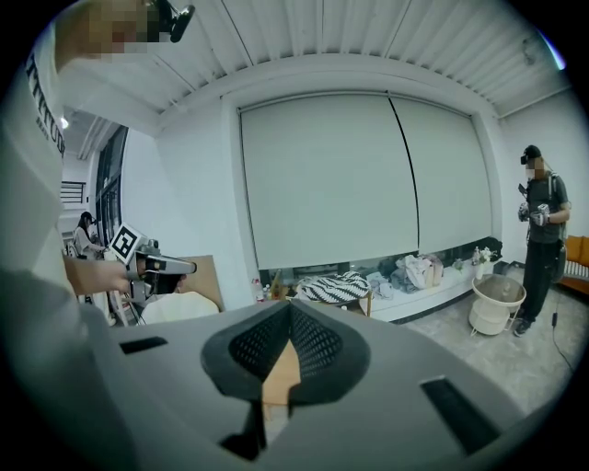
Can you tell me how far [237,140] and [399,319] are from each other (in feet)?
8.382

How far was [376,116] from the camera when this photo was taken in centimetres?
108.6

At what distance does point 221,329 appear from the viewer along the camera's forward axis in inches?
2.24

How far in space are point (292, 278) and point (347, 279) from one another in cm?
113.1

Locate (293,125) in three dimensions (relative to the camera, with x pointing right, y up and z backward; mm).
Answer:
(17, 1117, -1219)

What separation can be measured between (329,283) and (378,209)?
0.854m

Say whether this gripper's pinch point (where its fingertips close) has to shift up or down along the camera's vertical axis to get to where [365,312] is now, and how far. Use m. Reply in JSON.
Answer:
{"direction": "down", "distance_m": 0.562}

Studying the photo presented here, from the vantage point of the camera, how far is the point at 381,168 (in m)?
1.163

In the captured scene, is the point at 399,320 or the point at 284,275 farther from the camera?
the point at 284,275

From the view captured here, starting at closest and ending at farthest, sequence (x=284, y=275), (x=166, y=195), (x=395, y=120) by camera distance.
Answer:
(x=395, y=120)
(x=166, y=195)
(x=284, y=275)

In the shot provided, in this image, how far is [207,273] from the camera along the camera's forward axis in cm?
129.8

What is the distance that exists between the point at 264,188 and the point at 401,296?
68.75 inches

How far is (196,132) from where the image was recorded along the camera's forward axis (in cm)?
117.0

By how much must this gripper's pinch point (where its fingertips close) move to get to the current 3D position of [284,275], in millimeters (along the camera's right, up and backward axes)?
(-89, -549, -1875)

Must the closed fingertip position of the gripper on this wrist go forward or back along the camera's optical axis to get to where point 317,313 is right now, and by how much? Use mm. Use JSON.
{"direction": "back", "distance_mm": 23}

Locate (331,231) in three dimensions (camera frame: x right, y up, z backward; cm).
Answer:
(38.5, 2.8, -130.0)

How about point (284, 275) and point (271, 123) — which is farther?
point (284, 275)

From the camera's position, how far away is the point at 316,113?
1.172 metres

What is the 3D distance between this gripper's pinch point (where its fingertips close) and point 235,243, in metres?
1.225

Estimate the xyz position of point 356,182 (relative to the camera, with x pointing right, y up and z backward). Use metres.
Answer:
(0.621, 0.494, -1.215)

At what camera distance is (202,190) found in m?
1.226

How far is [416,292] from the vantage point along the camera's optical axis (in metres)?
1.056

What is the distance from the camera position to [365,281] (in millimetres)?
893

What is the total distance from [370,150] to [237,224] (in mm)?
1465

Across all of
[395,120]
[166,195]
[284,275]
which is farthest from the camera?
[284,275]

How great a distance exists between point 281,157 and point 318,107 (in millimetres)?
715
